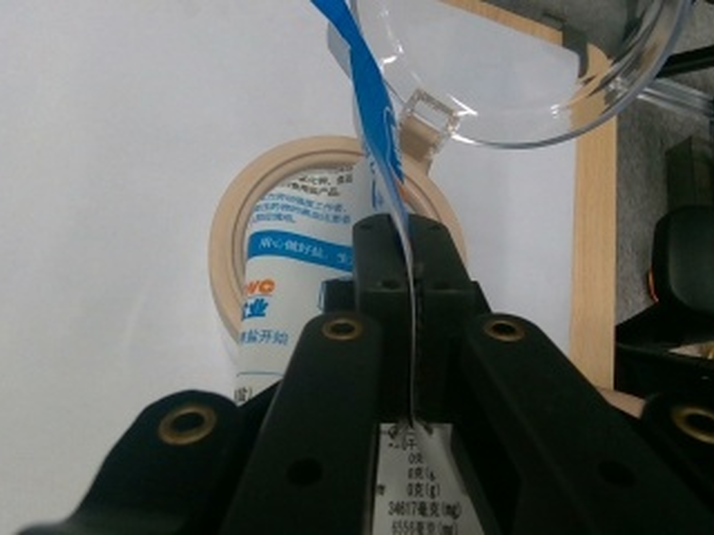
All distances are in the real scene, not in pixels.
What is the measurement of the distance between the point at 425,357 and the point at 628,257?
1227 mm

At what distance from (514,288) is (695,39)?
1588 mm

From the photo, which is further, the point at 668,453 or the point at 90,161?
the point at 90,161

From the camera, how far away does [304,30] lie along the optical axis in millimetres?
281

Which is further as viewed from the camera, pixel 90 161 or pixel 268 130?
pixel 268 130

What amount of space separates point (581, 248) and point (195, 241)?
0.718 ft

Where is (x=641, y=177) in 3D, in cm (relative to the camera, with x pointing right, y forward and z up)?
(72.8, 122.3, 23.1)

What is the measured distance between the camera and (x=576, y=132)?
13.1cm

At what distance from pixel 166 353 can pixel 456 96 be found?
0.524ft

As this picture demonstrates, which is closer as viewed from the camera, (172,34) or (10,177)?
(10,177)

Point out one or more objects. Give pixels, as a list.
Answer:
- clear plastic bowl (516, 67)
- tan ring (275, 181)

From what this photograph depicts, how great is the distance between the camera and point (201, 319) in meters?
0.221

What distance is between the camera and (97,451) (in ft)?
0.645

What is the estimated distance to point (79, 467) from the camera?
0.635 feet

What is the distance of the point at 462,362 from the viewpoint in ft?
0.251

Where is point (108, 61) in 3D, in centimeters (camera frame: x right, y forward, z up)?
(-12.6, 24.6, 10.5)

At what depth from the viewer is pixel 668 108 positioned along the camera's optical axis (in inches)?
52.02

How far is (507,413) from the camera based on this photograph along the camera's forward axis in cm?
6.3
